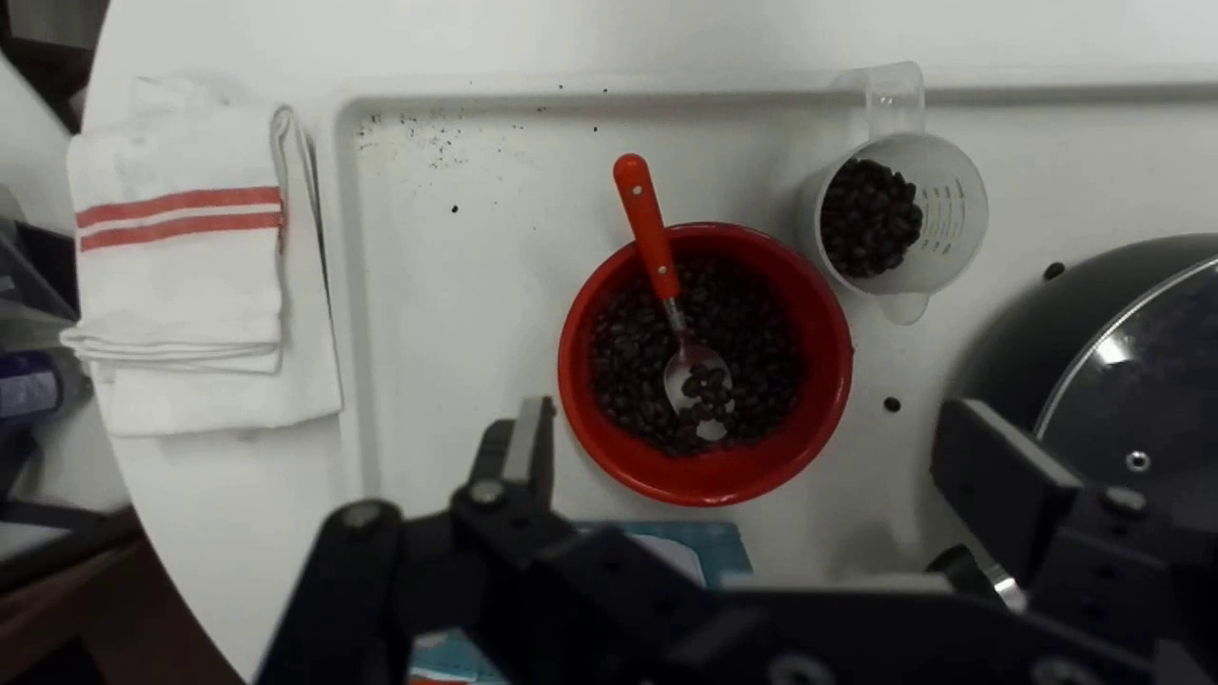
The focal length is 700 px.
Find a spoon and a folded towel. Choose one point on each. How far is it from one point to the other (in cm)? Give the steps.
Spoon: at (650, 224), depth ≈ 33.4 cm
Folded towel: at (190, 276), depth ≈ 40.2 cm
Offset across the image ≈ 26.1 cm
Depth offset = 40.2 - 33.4 = 6.8 cm
Straight-line distance = √(offset across the image² + depth offset²) = √(26.1² + 6.8²) = 27.0 cm
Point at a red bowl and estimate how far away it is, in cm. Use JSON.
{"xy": [704, 487], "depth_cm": 40.4}
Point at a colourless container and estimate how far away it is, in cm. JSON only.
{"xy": [956, 205], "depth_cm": 35.3}
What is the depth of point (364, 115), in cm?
41.9
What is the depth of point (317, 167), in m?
0.411
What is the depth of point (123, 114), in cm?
43.0
